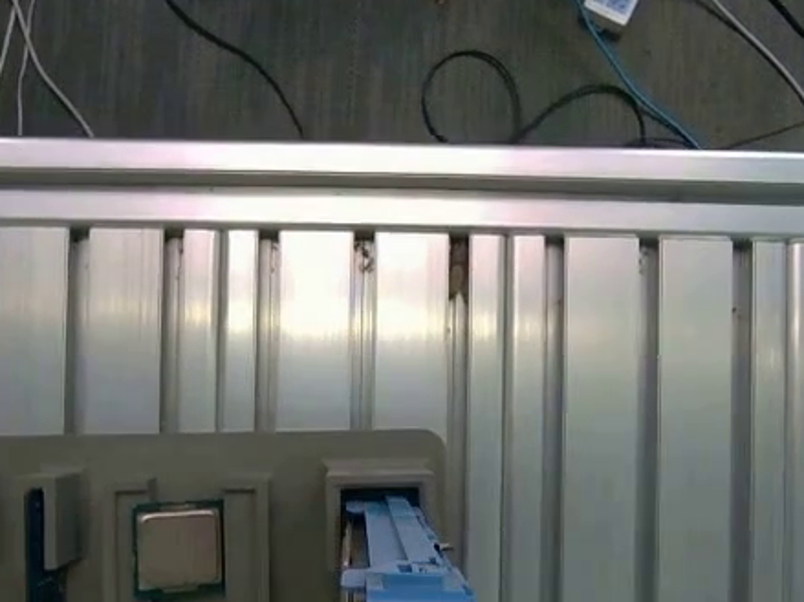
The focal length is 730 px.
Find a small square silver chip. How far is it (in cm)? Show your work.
Pixel: (176, 551)
Endpoints: (136, 549), (220, 549)
Size in the image = 220 − 136 = 84 px
Actual size ≈ 3.2 cm
Distance from the camera = focal length × actual size ÷ size in the image = 730 × 3.2 ÷ 84 = 27.8 cm
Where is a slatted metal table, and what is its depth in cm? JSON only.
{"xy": [693, 496], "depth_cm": 30.3}
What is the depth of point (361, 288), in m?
0.308
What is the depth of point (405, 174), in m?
0.304
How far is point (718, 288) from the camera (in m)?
0.305
